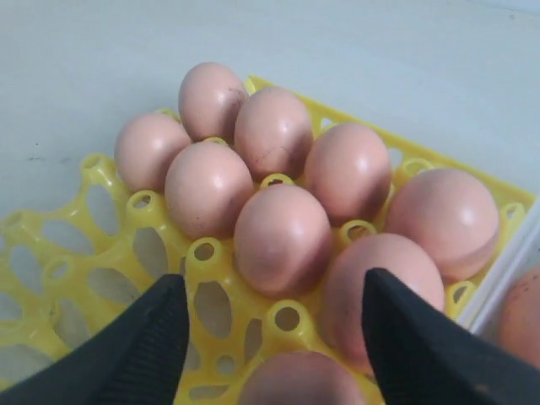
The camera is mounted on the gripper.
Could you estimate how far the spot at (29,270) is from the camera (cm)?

22.4 cm

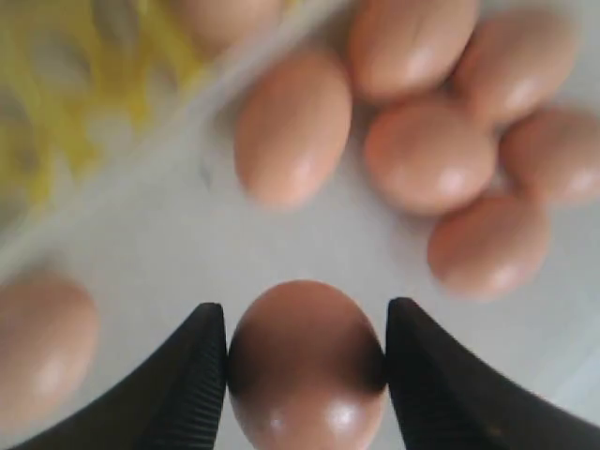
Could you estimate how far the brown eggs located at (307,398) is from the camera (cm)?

10.7 cm

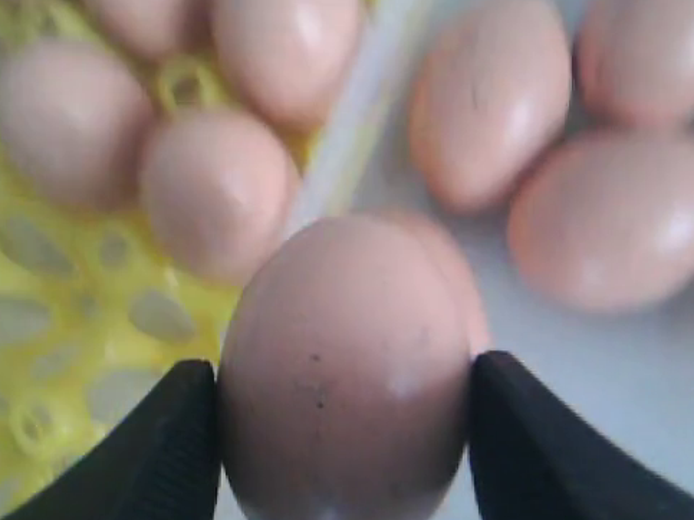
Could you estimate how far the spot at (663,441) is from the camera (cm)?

21.3 cm

